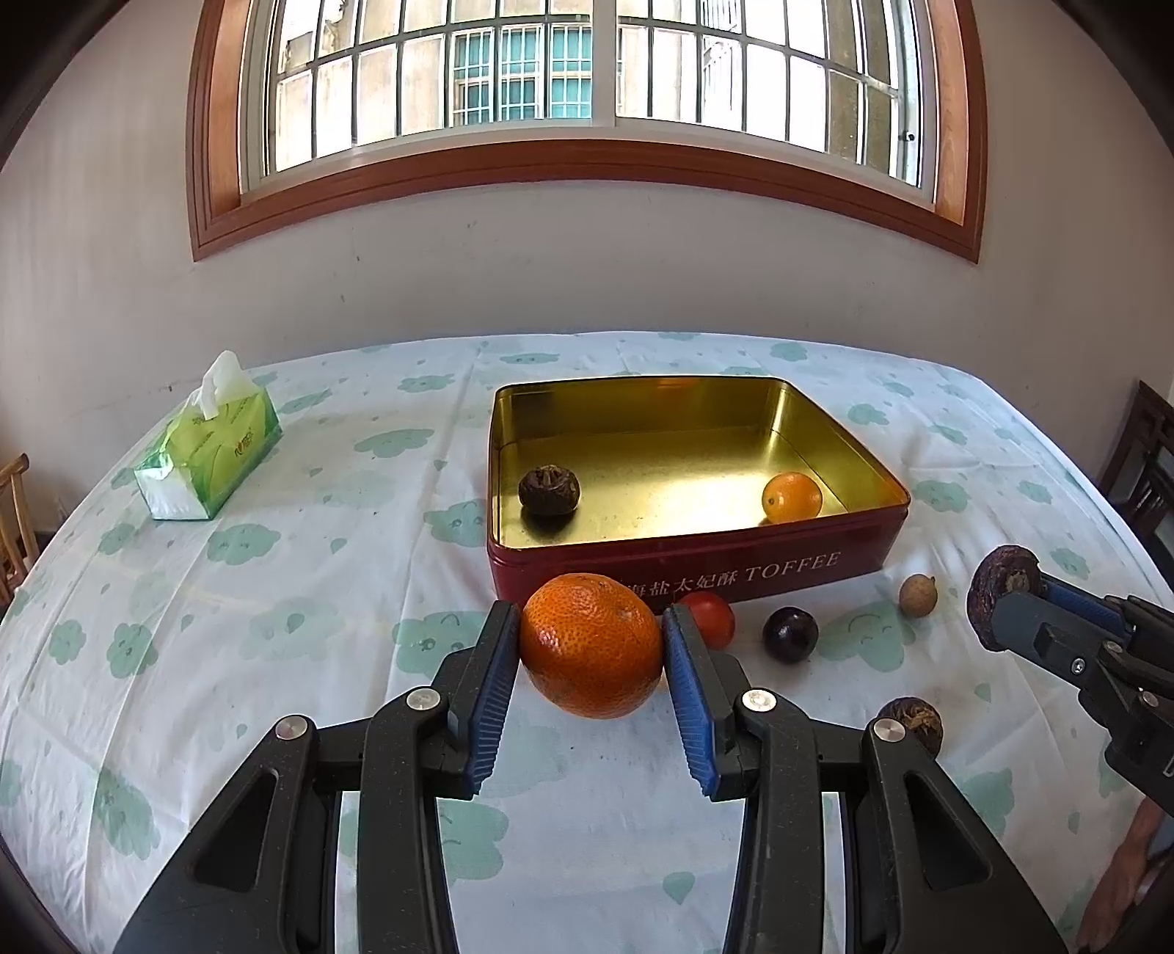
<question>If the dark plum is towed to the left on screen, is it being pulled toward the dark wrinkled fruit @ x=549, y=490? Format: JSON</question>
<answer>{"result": "yes"}</answer>
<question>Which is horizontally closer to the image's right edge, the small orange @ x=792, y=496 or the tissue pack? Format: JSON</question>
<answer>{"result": "the small orange"}</answer>
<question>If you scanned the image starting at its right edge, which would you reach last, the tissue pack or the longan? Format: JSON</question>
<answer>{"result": "the tissue pack"}</answer>
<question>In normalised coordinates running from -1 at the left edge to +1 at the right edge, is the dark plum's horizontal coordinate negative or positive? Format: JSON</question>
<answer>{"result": "positive"}</answer>
